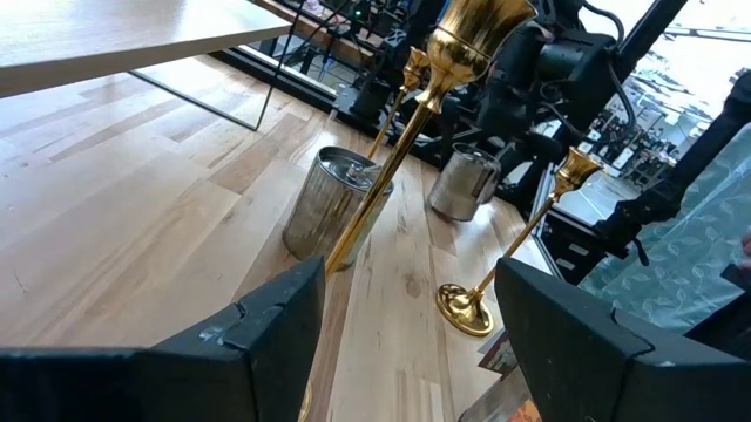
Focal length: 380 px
Prompt: Project the fingertip-to-gold candlestick at column 465, row 311 vector onto the approach axis: how long is it, in inches? Roughly is fine.
Response: 9

Prompt: Sideways adjustment for the gold candlestick at column 465, row 311, in inches? Roughly is fine. Positive means right.
Response: 3

Prompt: How much should the hand move up or down, in its own frame, to line up with the gold candlestick at column 465, row 311, in inches? Roughly is fine. Count up as positive.
Response: -7

